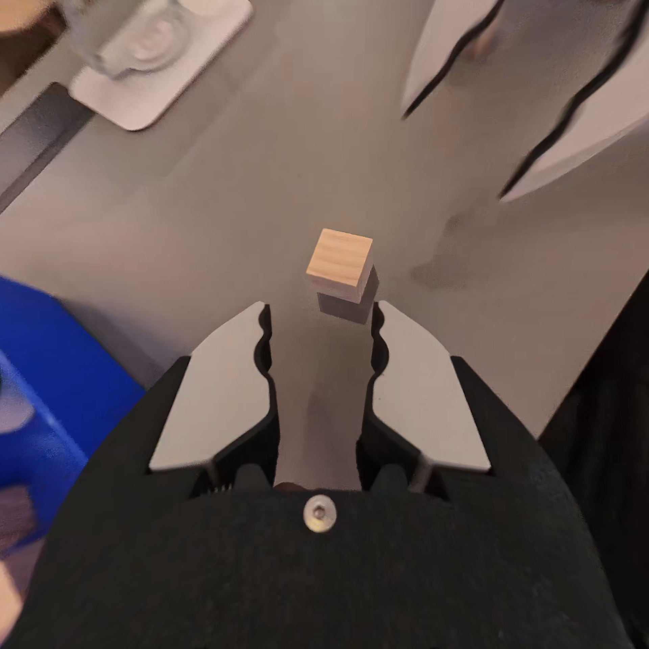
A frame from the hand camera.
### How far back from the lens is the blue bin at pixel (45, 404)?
About 5.3 inches.

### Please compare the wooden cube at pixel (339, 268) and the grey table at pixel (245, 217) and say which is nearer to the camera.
The wooden cube.

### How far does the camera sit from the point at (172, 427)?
About 2.7 inches.

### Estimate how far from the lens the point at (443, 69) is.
About 4.8 inches.

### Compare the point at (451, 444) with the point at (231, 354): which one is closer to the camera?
The point at (451, 444).

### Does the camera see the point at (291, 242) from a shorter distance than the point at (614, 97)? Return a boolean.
False

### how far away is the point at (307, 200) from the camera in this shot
About 10.2 inches.

